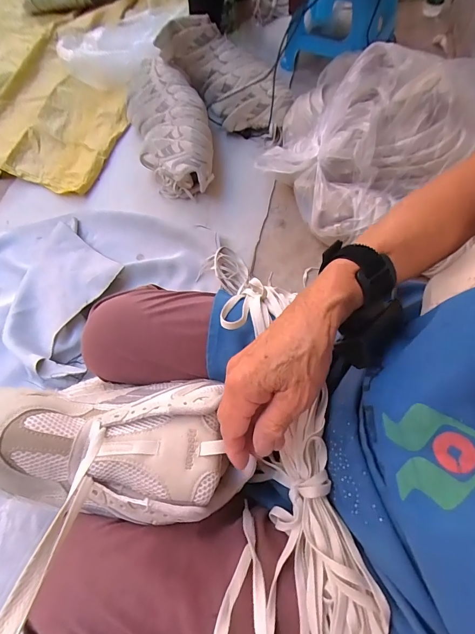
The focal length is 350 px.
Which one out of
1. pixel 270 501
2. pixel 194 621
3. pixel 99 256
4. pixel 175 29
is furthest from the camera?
pixel 175 29

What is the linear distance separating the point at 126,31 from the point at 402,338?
1559 millimetres

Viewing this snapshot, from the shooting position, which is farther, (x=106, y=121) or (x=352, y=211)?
(x=106, y=121)

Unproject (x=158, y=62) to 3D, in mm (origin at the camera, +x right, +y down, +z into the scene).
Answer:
(-243, -784, 1070)

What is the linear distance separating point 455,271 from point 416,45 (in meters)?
1.566

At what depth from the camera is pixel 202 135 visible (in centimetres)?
92.9

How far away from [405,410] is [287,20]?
5.391 feet

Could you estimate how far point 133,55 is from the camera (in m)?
1.220

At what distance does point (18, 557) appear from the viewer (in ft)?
1.465

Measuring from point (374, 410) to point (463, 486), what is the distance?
0.237 ft

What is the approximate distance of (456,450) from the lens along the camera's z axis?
0.223 meters

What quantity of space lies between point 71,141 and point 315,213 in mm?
876

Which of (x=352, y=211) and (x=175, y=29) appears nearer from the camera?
(x=352, y=211)

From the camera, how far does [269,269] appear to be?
0.906 metres

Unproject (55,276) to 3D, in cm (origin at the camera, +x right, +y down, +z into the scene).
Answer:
(-43.6, -9.6, 83.0)

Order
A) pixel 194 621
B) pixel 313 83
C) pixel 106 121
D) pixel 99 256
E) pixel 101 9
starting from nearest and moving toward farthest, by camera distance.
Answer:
pixel 194 621
pixel 99 256
pixel 106 121
pixel 313 83
pixel 101 9

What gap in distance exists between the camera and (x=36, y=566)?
13.7 cm

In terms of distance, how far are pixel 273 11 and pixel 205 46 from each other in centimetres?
59.7

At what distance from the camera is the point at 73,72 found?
1224mm

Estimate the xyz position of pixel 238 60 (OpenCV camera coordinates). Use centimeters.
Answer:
(0.3, -79.3, 107.2)

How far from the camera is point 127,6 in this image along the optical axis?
1558 mm

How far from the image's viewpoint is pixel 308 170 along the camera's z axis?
2.812ft

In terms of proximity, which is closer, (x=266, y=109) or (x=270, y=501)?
(x=270, y=501)
